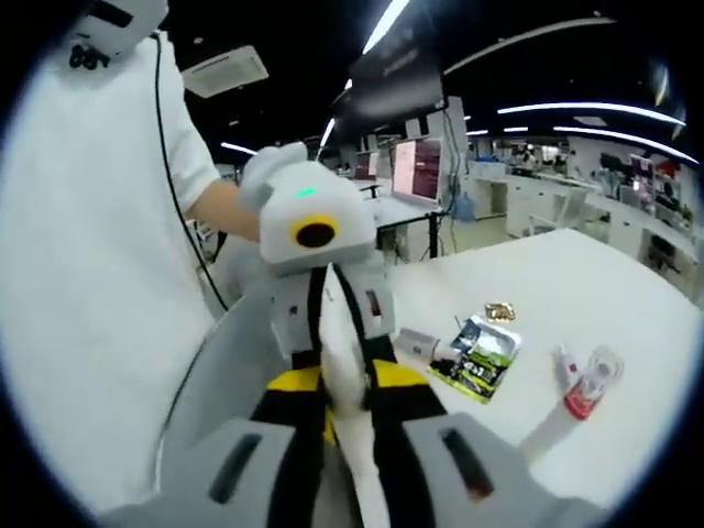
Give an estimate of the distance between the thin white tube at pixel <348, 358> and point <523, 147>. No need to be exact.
around 556 cm
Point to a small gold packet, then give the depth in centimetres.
<501, 311>, 39 cm
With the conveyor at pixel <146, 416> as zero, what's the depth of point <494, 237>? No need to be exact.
The camera can't see the conveyor from here.
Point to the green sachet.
<484, 352>
